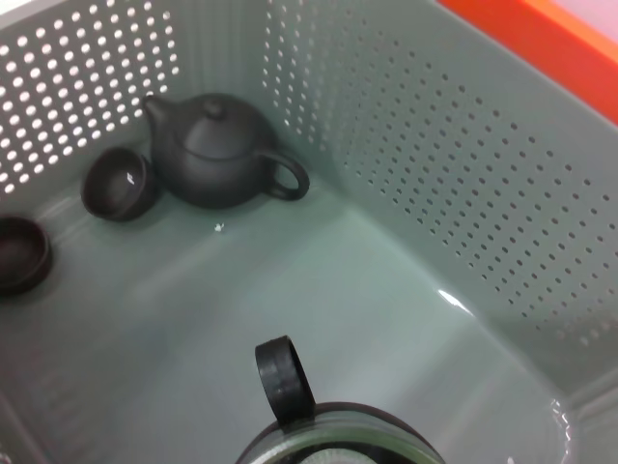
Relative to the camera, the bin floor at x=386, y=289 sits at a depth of thirty-nine centimetres.
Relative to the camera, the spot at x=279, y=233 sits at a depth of forty centimetres.
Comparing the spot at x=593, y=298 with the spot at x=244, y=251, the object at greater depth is the spot at x=244, y=251.
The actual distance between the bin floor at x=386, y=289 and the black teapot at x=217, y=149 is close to fourteen centimetres.
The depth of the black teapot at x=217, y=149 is thirty-eight centimetres.
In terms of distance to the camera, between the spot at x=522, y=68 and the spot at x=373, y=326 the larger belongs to the spot at x=373, y=326.
